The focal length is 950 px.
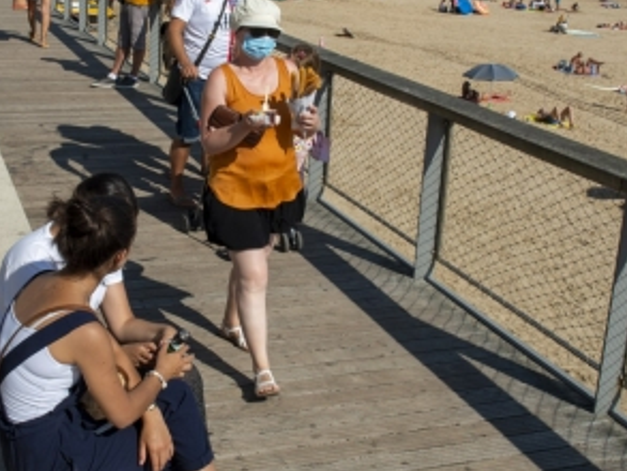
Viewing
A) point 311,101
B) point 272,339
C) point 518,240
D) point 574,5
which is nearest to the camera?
point 272,339

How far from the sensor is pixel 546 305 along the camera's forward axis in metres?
8.15

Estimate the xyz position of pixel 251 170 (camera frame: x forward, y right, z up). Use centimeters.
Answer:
(369, -24, 25)

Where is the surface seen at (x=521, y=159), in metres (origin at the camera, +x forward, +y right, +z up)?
(12.31, 2.59, 0.97)

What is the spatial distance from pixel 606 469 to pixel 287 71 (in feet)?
6.27

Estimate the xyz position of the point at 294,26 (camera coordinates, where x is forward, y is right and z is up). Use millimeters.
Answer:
(26608, -548, 5861)

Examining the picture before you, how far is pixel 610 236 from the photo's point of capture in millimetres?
10366

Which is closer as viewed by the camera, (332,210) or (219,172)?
(219,172)

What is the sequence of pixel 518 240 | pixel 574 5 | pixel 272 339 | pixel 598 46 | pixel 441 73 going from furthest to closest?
pixel 574 5, pixel 598 46, pixel 441 73, pixel 518 240, pixel 272 339

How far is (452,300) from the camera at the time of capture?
16.1 feet

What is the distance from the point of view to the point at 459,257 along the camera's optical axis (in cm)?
919

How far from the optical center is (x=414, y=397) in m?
3.95

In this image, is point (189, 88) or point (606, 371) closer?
point (606, 371)

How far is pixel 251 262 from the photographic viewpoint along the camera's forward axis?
3.75 meters

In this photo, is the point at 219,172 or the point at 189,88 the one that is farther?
the point at 189,88

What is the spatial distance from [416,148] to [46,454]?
35.3 ft

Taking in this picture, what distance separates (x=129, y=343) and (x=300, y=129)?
116 cm

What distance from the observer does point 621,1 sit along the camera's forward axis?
1600 inches

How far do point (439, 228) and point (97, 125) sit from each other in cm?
388

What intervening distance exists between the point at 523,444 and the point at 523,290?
4948 millimetres

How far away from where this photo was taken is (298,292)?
489cm

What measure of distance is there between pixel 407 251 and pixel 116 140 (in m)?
2.61

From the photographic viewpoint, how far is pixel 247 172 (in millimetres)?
3689
